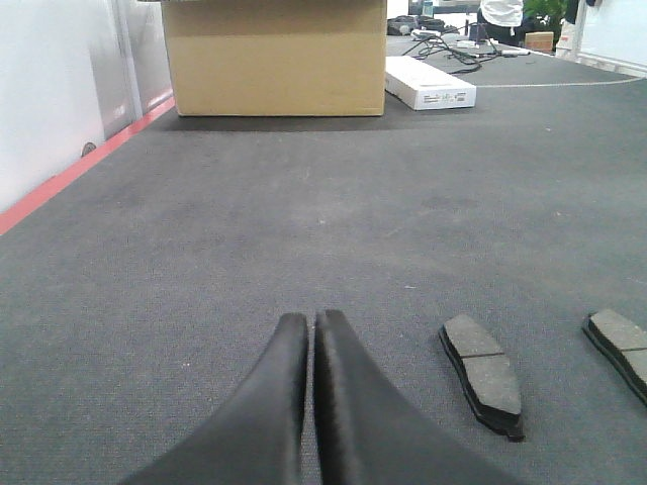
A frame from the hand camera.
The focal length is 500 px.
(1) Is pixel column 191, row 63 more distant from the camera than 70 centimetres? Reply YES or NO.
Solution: YES.
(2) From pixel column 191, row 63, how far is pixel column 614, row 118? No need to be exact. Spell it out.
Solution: Eighty-seven centimetres.
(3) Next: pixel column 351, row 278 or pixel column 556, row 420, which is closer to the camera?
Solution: Pixel column 556, row 420.
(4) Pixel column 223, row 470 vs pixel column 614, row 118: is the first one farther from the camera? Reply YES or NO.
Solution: NO.
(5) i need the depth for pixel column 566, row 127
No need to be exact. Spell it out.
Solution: Ninety-five centimetres.
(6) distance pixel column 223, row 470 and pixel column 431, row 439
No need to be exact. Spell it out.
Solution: Three centimetres.
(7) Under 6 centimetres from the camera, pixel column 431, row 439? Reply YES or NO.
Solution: NO.
